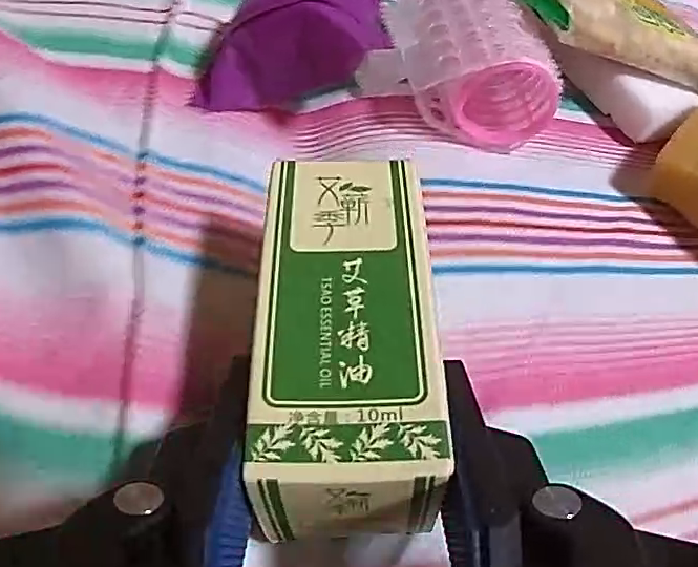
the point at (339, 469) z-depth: 3.6 inches
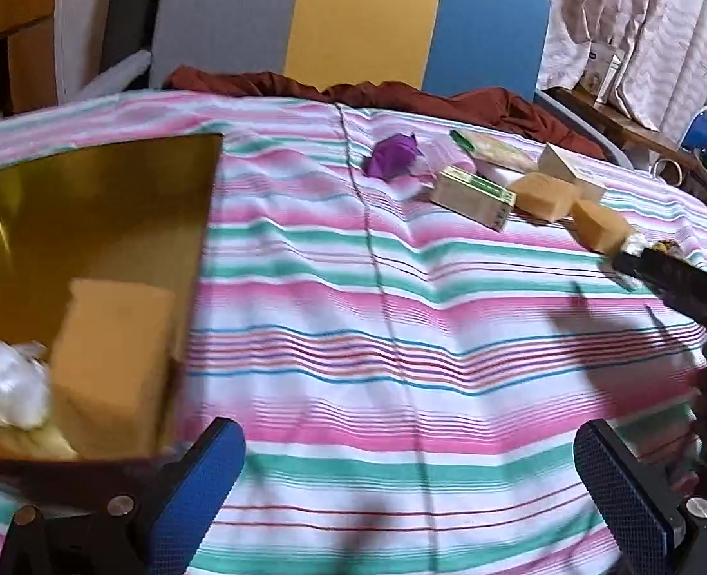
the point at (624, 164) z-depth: 29.1 inches
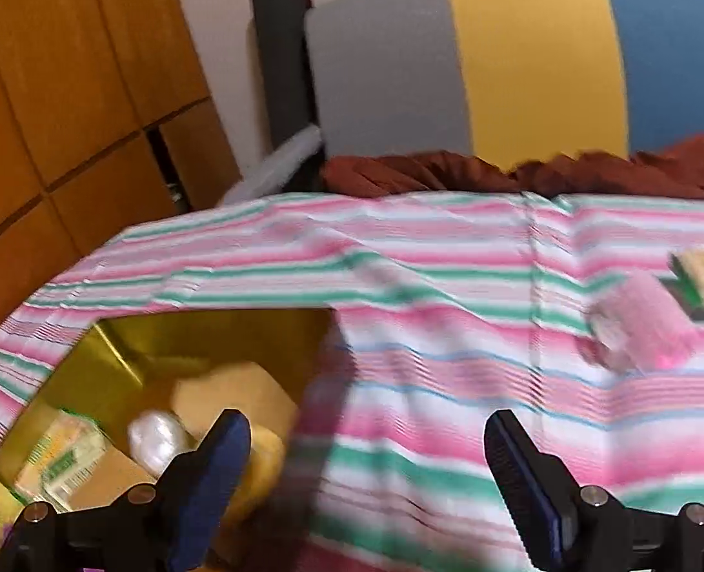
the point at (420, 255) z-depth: 13.5 inches
